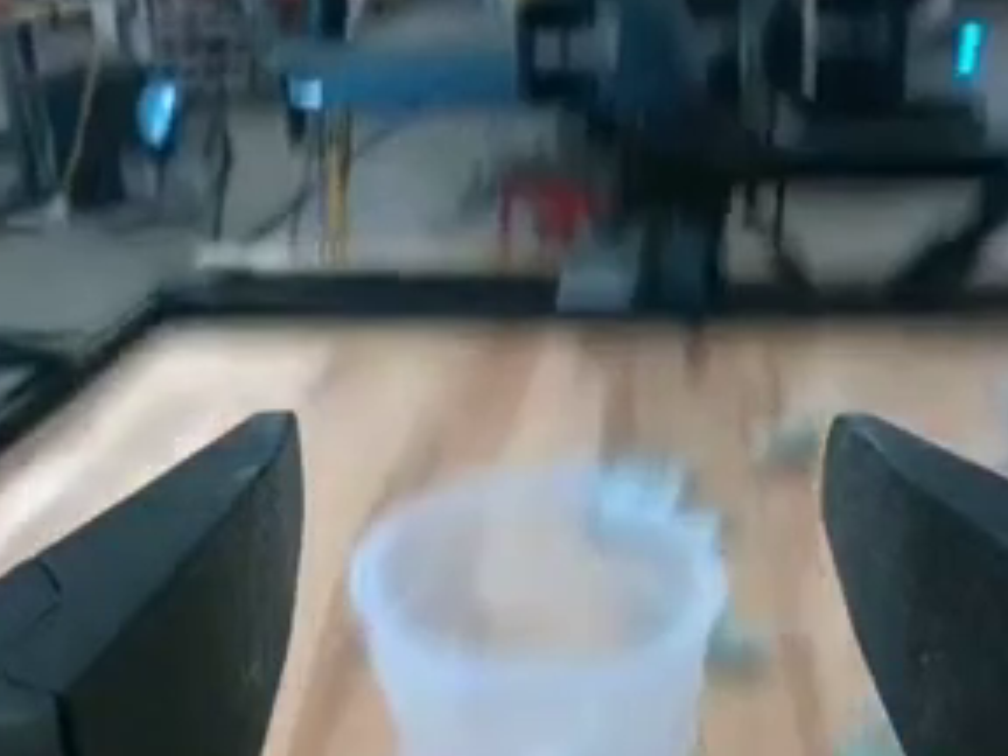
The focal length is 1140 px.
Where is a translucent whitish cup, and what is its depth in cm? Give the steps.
Pixel: (537, 593)
Opposite edges: (396, 721), (707, 636)
Span in the image = √((707 − 396)² + (721 − 636)²) = 322 px
Physical span ≈ 7.7 cm
Distance = focal length × physical span ÷ span in the image = 1140 × 7.7 ÷ 322 = 27.3 cm
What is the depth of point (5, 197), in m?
3.586
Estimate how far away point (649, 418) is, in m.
0.475
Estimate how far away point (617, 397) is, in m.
0.493
